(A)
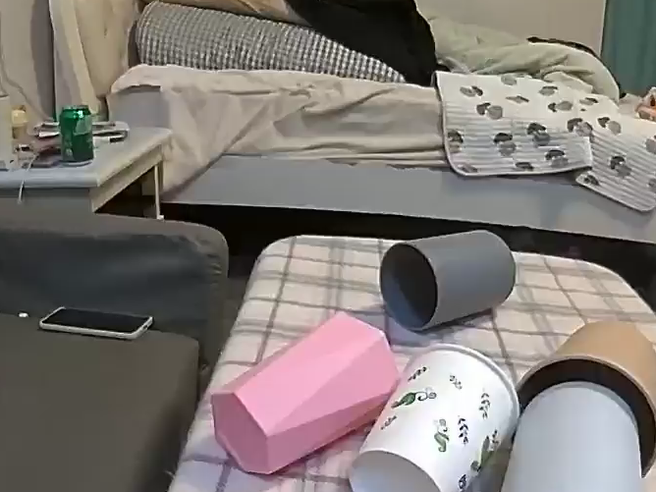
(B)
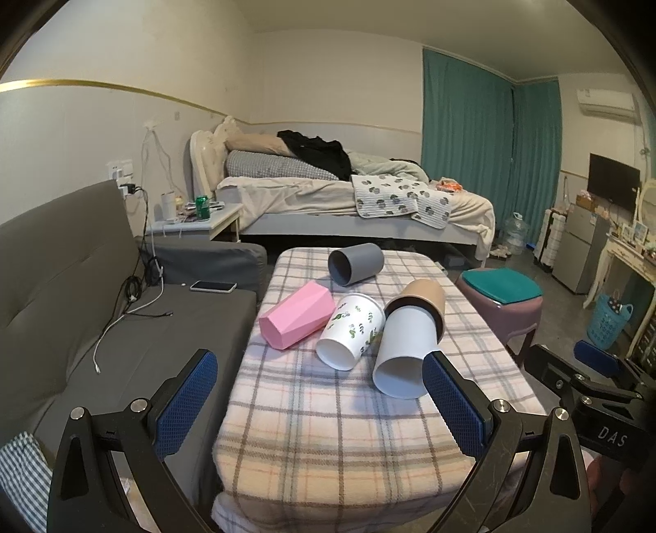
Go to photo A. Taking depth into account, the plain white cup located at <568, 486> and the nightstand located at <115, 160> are 1123 mm apart.
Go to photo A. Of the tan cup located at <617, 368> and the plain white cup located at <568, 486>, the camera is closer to the plain white cup.
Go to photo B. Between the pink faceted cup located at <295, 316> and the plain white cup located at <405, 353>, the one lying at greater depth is the pink faceted cup.
